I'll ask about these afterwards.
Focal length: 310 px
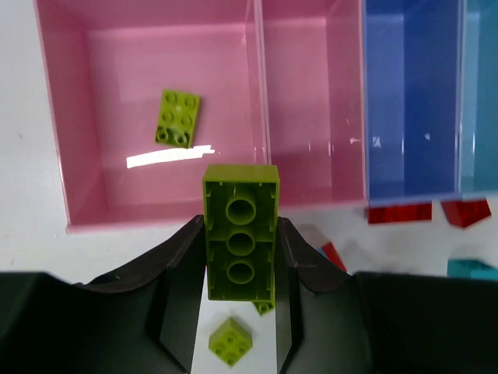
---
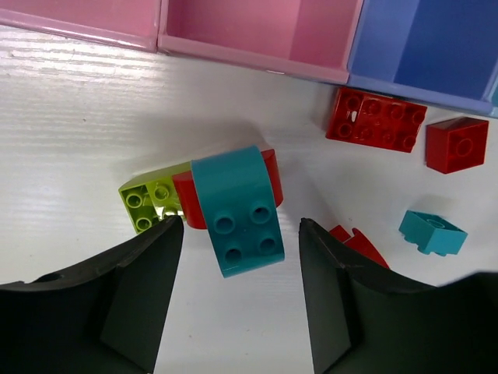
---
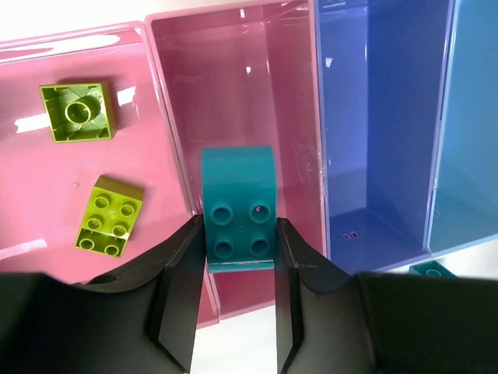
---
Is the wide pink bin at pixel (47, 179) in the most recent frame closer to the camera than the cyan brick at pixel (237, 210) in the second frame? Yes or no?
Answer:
no
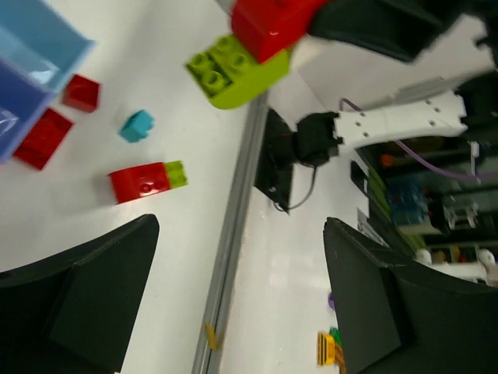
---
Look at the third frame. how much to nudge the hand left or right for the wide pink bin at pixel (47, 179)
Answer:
0.13 meters to the left
